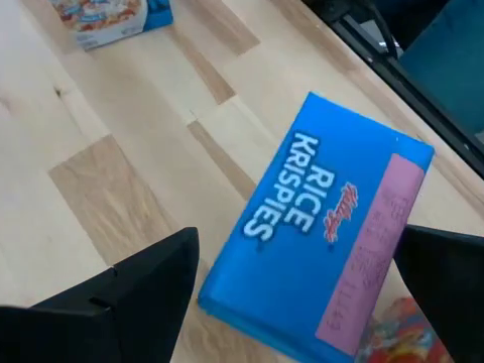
From the end effector fingertips to the box at (99, 20) it is 22.1 cm.
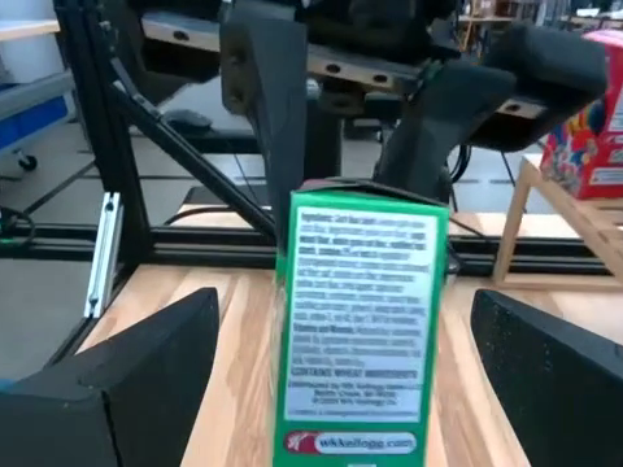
From the end effector fingertips to the red box at (598, 147) it is 32.9 cm.
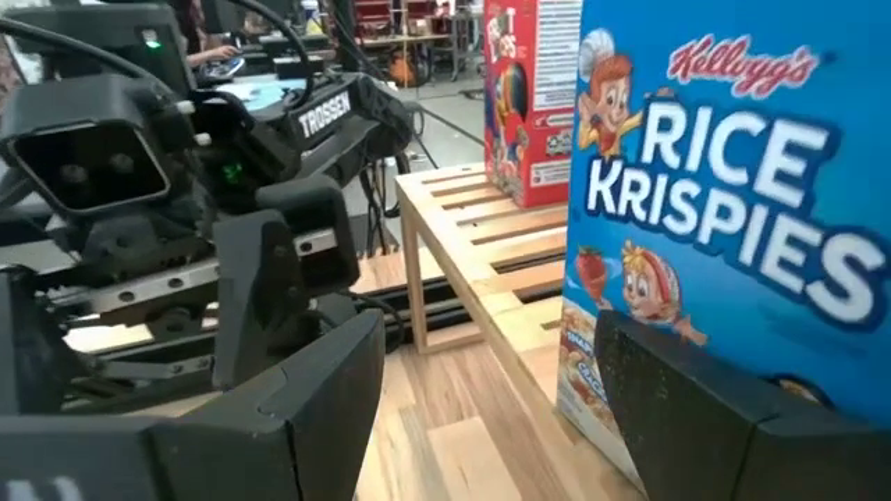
From the end effector fingertips to the box at (531, 46) it is 18.5 cm.
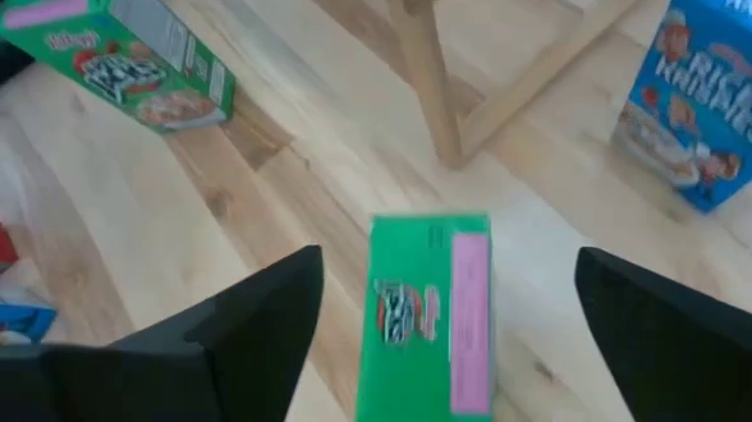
From the end effector fingertips to the green cereal box at (86, 19) it is 26.5 cm.
